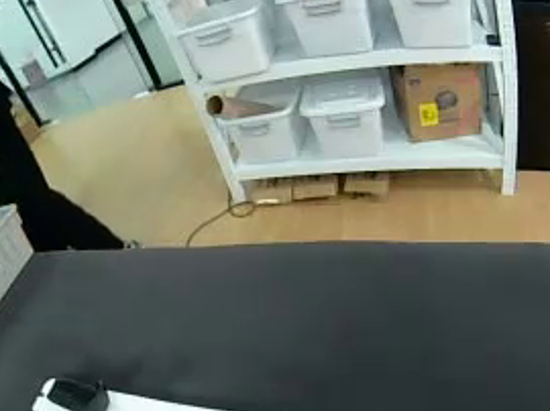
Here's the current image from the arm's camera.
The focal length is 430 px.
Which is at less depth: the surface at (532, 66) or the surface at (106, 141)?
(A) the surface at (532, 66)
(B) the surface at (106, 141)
(A)
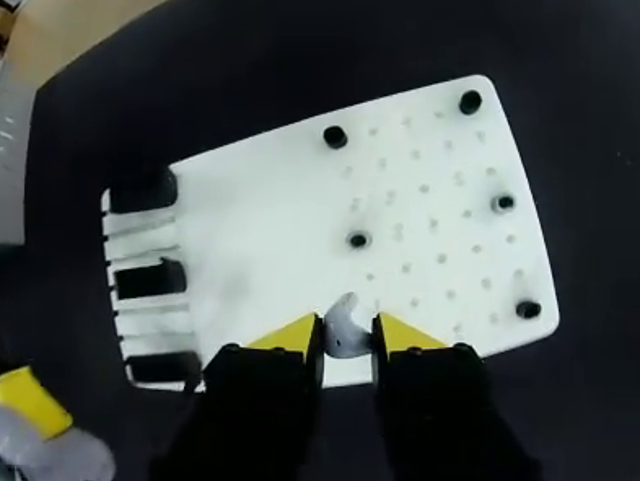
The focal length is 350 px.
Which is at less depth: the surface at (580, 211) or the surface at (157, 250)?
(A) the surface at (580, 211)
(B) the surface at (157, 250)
(A)
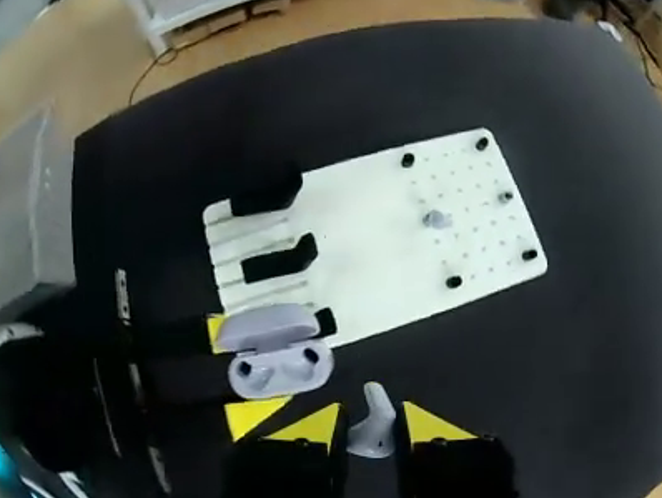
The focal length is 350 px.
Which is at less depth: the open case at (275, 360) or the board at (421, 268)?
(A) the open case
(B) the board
(A)
